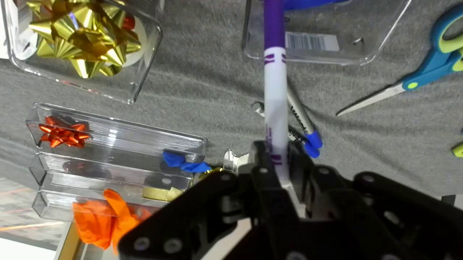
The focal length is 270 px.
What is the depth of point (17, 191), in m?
2.74
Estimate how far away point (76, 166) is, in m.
0.43
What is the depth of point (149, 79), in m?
0.34
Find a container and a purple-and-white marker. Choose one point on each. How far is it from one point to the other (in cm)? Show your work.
Container: at (338, 31), depth ≈ 22.3 cm
Purple-and-white marker: at (275, 84), depth ≈ 16.2 cm
Gap across the image ≈ 8.3 cm
Depth gap = 22.3 - 16.2 = 6.1 cm
Straight-line distance = sqrt(gap across the image^2 + depth gap^2) = sqrt(8.3^2 + 6.1^2) = 10.3 cm
